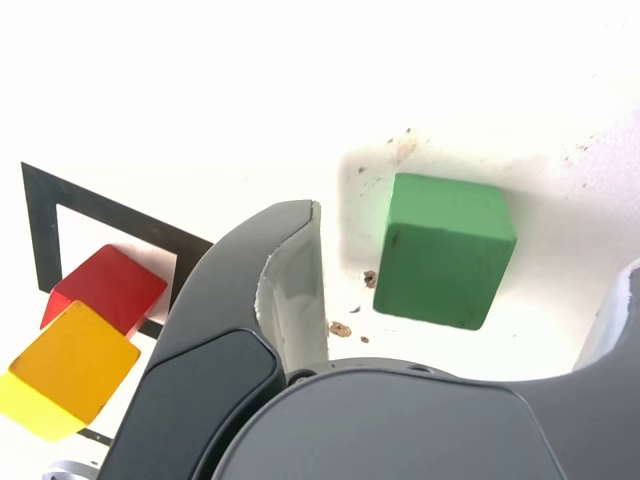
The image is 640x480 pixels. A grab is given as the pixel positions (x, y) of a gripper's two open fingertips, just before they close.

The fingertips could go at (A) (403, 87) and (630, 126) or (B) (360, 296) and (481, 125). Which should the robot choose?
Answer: B

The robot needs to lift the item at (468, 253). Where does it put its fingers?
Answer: [[357, 220], [517, 248]]

